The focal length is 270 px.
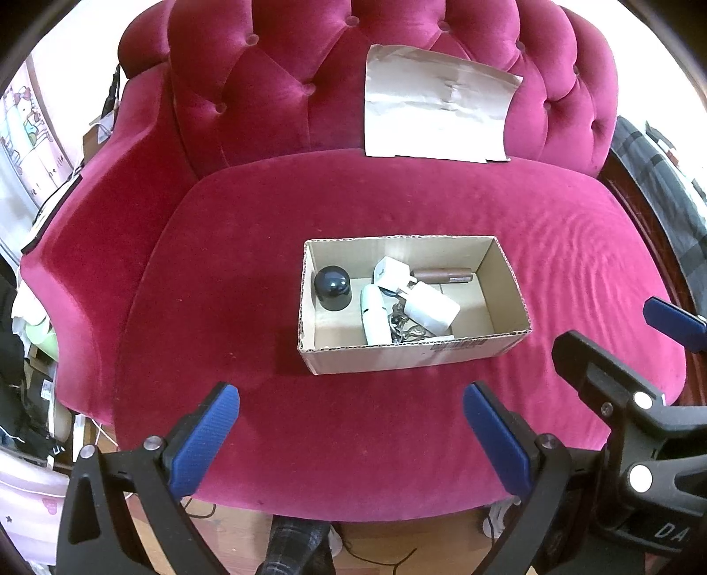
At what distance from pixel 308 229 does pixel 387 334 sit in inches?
7.65

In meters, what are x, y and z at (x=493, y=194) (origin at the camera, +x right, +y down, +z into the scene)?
(0.250, -0.193, 0.394)

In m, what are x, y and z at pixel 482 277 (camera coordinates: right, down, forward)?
(0.164, -0.035, 0.304)

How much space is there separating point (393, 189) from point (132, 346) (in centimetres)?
46.2

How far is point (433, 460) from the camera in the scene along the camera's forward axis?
229 mm

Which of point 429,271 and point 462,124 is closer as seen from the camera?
point 429,271

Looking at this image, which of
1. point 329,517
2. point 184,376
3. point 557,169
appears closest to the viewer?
point 329,517

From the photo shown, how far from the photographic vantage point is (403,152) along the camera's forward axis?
448 mm

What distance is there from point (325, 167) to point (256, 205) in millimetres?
144

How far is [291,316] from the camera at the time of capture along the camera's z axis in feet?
1.000

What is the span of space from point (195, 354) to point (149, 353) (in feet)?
0.270

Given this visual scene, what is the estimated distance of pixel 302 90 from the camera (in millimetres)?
397

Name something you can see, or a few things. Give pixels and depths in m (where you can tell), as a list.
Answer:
- white tube (374, 320): 0.274 m
- creased paper envelope (435, 110): 0.411 m
- brown cylinder (442, 276): 0.308 m
- metal chain (403, 334)
- open cardboard box (512, 283): 0.239 m
- crimson velvet armchair (309, 419): 0.252 m

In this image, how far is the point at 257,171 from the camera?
45.9 centimetres

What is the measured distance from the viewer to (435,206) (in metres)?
0.382

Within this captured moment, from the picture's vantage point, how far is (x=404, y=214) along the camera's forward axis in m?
0.375

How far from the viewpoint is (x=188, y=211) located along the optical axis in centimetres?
42.2

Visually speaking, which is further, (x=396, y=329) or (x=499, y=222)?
(x=499, y=222)
